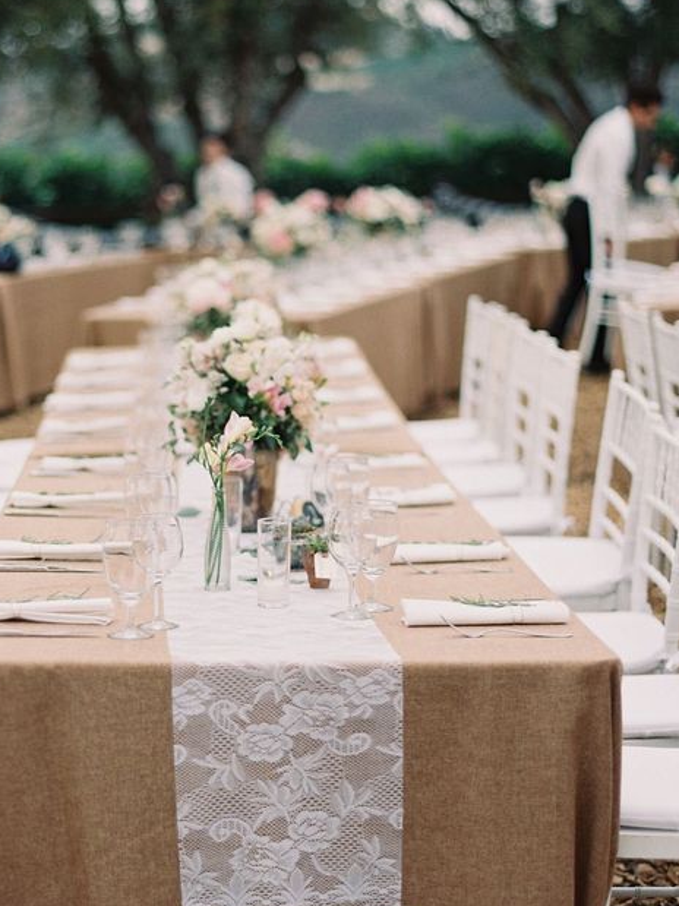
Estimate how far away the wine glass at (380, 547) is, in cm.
290.6
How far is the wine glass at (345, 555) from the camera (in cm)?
290.4
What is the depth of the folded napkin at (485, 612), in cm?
281.6
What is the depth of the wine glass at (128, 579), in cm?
272.9
